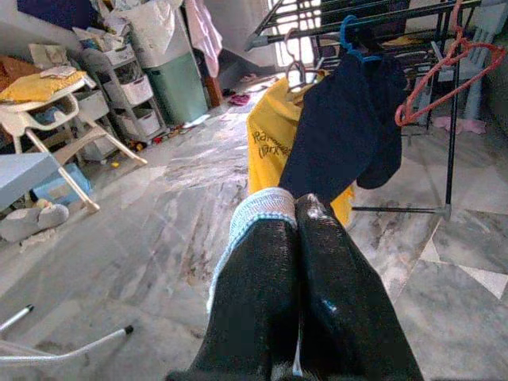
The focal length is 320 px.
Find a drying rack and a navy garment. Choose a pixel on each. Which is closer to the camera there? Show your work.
Drying rack: pixel (272, 23), depth ≈ 81.7 cm
Navy garment: pixel (346, 110), depth ≈ 70.3 cm
Depths: 70.3 < 81.7
Answer: navy garment
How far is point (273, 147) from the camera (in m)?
0.77
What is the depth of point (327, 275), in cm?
6.1
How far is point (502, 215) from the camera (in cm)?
116.7
